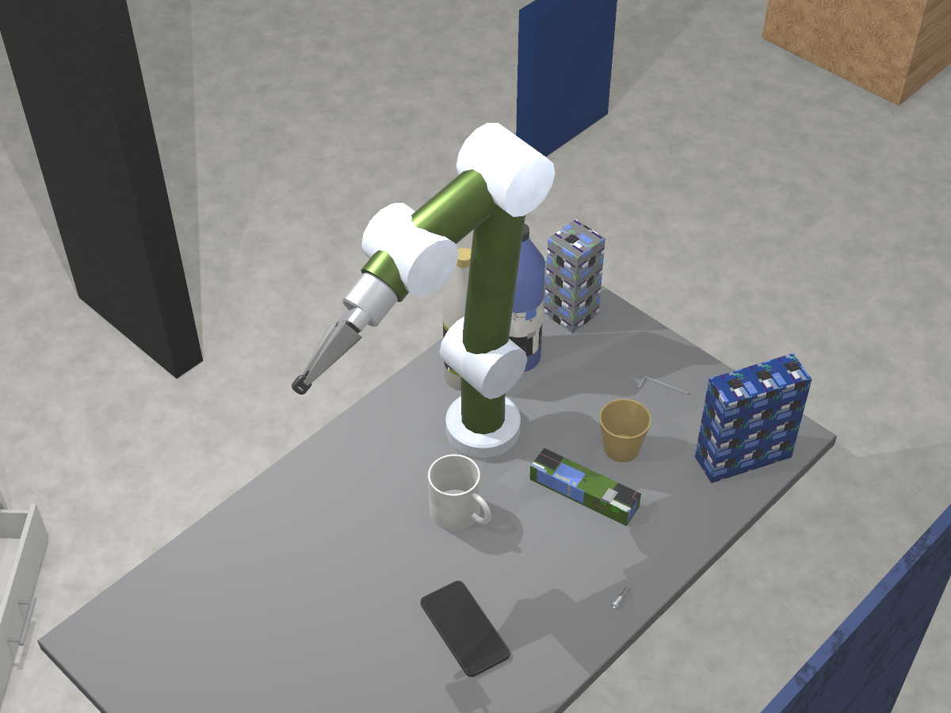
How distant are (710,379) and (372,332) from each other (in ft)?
4.699

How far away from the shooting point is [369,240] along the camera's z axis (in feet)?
6.859

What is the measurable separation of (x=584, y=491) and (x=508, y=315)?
0.328 meters

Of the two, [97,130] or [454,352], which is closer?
[454,352]

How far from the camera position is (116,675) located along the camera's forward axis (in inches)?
84.92

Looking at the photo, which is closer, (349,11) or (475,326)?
(475,326)

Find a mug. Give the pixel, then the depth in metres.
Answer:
(456, 482), 2.372 metres

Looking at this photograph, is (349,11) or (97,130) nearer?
(97,130)

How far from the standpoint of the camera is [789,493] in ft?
10.576

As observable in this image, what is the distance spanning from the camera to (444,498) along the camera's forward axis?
227.6cm

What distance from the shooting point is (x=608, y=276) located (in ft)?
12.132

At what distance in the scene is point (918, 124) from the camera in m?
4.120

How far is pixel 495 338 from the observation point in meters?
2.265

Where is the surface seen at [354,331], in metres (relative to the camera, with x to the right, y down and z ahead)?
(-0.172, -0.036, 2.024)

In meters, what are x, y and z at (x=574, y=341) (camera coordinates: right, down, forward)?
(0.182, -0.029, 2.624)

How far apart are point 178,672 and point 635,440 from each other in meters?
0.823

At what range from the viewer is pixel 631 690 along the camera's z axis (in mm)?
2888

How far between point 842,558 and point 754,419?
3.059ft
